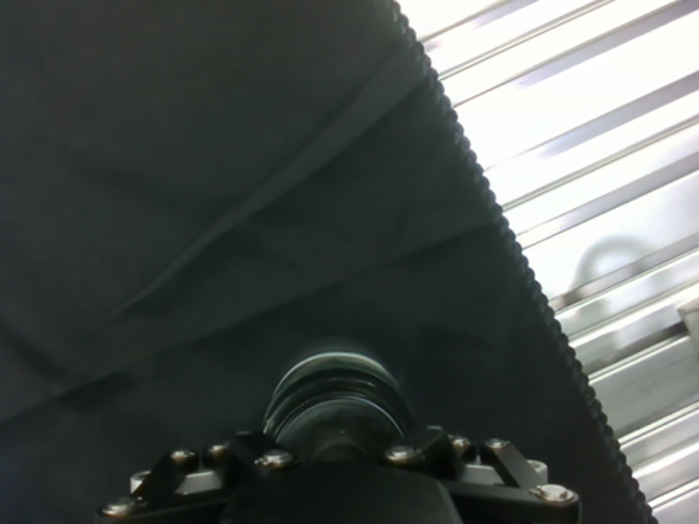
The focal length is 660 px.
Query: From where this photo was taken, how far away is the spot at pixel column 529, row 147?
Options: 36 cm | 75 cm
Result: 36 cm
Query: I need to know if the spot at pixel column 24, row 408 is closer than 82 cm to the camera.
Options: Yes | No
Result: Yes
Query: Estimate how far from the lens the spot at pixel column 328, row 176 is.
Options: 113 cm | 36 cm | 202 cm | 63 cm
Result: 36 cm
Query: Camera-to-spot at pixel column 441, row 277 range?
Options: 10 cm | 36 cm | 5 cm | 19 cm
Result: 36 cm
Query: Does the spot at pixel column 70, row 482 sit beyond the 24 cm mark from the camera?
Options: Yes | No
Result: Yes
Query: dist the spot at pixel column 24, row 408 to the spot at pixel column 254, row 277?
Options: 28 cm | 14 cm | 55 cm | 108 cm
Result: 14 cm
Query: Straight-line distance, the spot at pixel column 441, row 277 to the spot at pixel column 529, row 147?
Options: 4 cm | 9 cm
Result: 9 cm
